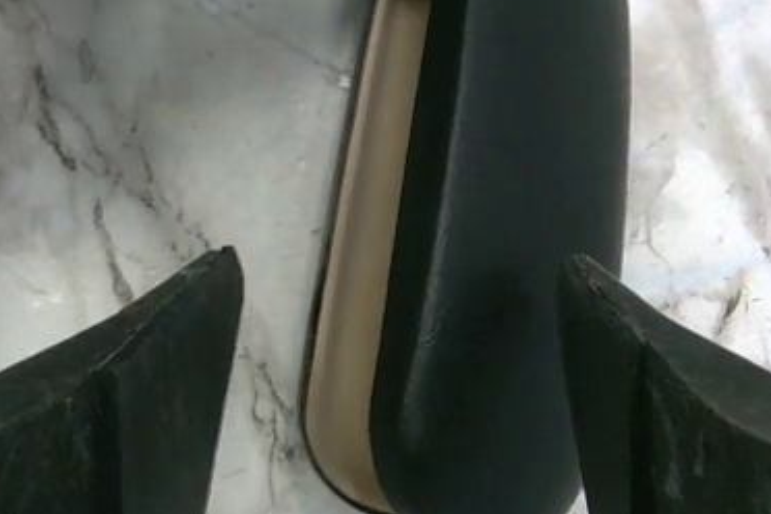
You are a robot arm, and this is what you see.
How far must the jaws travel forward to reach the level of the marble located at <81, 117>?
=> 2.7 inches
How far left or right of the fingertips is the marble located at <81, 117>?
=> left 3.4 inches
